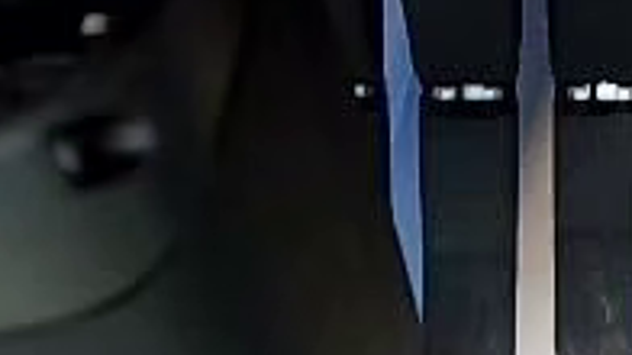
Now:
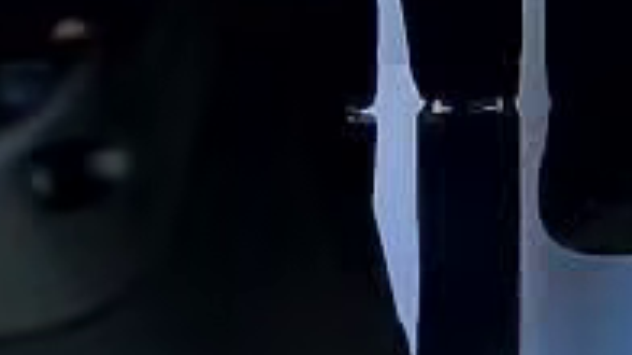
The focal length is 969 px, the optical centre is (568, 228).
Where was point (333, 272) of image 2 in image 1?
on the gripper
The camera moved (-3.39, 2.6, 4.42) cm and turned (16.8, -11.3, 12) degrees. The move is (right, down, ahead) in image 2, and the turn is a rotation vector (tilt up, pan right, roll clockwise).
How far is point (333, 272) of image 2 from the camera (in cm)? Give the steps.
In image 1: it moves with the camera, so can't triangulate
Estimated depth: about 6.5 cm
